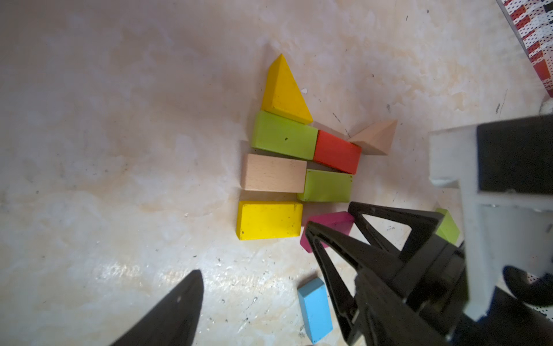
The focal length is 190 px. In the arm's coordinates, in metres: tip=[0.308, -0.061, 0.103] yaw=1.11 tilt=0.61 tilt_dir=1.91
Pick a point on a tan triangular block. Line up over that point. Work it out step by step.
Tan triangular block: at (375, 138)
Spot straight below the gripper: (238, 231)
Gap right in the picture ≈ 0.139 m
Gap up in the picture ≈ 0.077 m
Picture right, in the arm's axes = (cos(yaw), sin(yaw)) = (cos(1.11), sin(1.11)) = (0.445, 0.896)
Picture up, in the arm's axes = (-sin(yaw), cos(yaw)) = (-0.896, 0.445)
Move = gap right × picture right + gap up × picture up = 0.139 × (0.445, 0.896) + 0.077 × (-0.896, 0.445) = (-0.007, 0.159) m
Target = tip + move = (0.308, -0.061) + (-0.007, 0.159) = (0.301, 0.098) m
Length of the move = √((-0.007)² + 0.159²) = 0.159 m
Lined up before moving (within 0.02 m)? 0.159 ≥ 0.02, so no
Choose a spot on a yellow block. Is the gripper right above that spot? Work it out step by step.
Yellow block: at (268, 220)
Spot straight below the gripper: (238, 231)
Gap right in the picture ≈ 0.025 m
Gap up in the picture ≈ 0.006 m
Picture right, in the arm's axes = (cos(yaw), sin(yaw)) = (cos(1.11), sin(1.11)) = (0.445, 0.896)
Picture up, in the arm's axes = (-sin(yaw), cos(yaw)) = (-0.896, 0.445)
Move = gap right × picture right + gap up × picture up = 0.025 × (0.445, 0.896) + 0.006 × (-0.896, 0.445) = (0.006, 0.025) m
Target = tip + move = (0.308, -0.061) + (0.006, 0.025) = (0.314, -0.036) m
Length of the move = √(0.006² + 0.025²) = 0.026 m
Lined up (within 0.02 m)? 0.026 ≥ 0.02, so no
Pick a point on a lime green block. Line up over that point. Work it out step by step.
Lime green block: at (283, 136)
Spot straight below the gripper: (238, 231)
Gap right in the picture ≈ 0.039 m
Gap up in the picture ≈ 0.076 m
Picture right, in the arm's axes = (cos(yaw), sin(yaw)) = (cos(1.11), sin(1.11)) = (0.445, 0.896)
Picture up, in the arm's axes = (-sin(yaw), cos(yaw)) = (-0.896, 0.445)
Move = gap right × picture right + gap up × picture up = 0.039 × (0.445, 0.896) + 0.076 × (-0.896, 0.445) = (-0.051, 0.069) m
Target = tip + move = (0.308, -0.061) + (-0.051, 0.069) = (0.257, 0.008) m
Length of the move = √((-0.051)² + 0.069²) = 0.086 m
Lined up before moving (within 0.02 m)? 0.086 ≥ 0.02, so no
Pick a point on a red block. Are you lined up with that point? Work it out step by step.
Red block: at (337, 153)
Spot straight below the gripper: (238, 231)
Gap right in the picture ≈ 0.102 m
Gap up in the picture ≈ 0.063 m
Picture right, in the arm's axes = (cos(yaw), sin(yaw)) = (cos(1.11), sin(1.11)) = (0.445, 0.896)
Picture up, in the arm's axes = (-sin(yaw), cos(yaw)) = (-0.896, 0.445)
Move = gap right × picture right + gap up × picture up = 0.102 × (0.445, 0.896) + 0.063 × (-0.896, 0.445) = (-0.011, 0.119) m
Target = tip + move = (0.308, -0.061) + (-0.011, 0.119) = (0.297, 0.058) m
Length of the move = √((-0.011)² + 0.119²) = 0.120 m
Lined up (within 0.02 m)? 0.120 ≥ 0.02, so no
